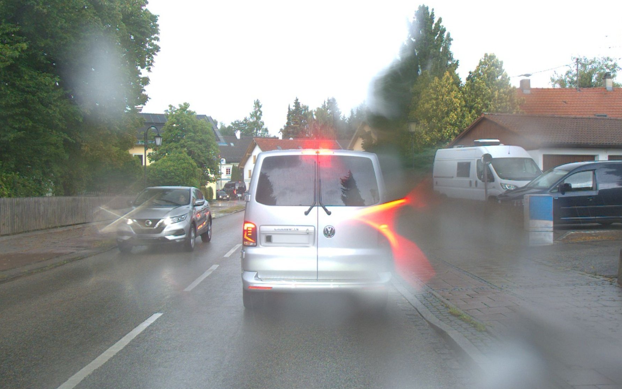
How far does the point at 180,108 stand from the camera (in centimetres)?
5316

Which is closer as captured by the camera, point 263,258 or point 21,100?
point 263,258

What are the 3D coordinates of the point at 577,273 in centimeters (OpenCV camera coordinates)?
(458, 129, 976)

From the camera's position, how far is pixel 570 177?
53.9 ft

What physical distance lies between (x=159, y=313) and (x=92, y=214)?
1733cm

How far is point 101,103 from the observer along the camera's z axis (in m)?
19.8

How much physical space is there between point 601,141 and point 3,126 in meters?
19.8

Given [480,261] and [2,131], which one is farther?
[2,131]

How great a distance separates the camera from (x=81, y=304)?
7.57m

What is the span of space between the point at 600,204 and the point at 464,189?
20.0ft

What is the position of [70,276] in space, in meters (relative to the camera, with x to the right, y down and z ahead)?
(-4.26, 1.39, 10.06)

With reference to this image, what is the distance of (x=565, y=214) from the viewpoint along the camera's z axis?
49.2 feet

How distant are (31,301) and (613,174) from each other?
14.0 metres

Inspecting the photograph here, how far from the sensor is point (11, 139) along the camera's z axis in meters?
14.7

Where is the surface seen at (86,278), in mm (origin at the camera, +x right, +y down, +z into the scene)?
(-3865, 1381, 9818)

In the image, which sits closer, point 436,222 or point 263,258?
point 263,258

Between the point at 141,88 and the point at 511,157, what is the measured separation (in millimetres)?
15896

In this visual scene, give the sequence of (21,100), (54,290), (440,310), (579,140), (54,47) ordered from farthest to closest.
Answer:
(579,140) > (54,47) > (21,100) > (54,290) > (440,310)

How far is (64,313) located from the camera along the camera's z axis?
702 cm

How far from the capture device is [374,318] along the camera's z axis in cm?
647

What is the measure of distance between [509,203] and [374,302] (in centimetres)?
893

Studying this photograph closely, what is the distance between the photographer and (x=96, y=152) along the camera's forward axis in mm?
20653

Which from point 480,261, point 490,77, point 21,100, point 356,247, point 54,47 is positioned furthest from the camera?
point 490,77
